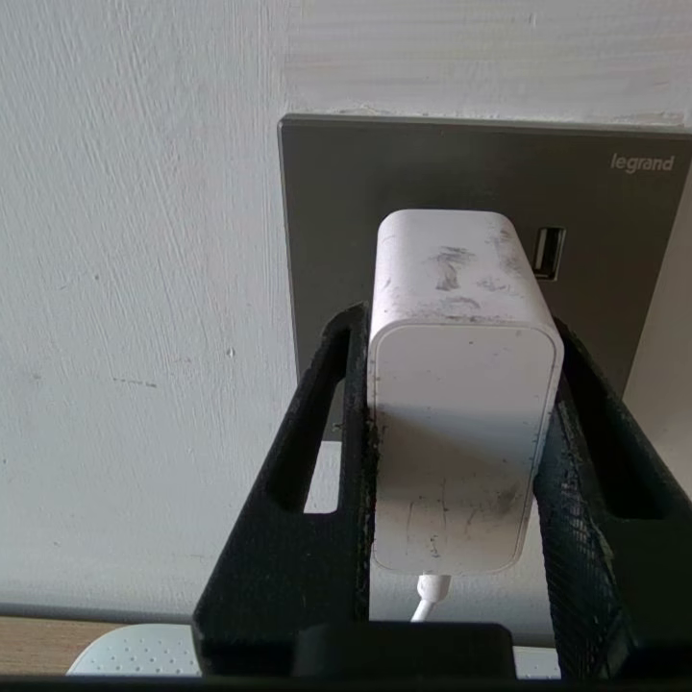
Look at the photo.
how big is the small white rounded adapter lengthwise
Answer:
0.071 m
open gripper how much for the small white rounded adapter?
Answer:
0.029 m
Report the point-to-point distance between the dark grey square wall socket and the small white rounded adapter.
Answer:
0.064 m
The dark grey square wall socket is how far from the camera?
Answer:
0.143 m
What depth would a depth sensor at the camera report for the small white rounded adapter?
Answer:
0.098 m
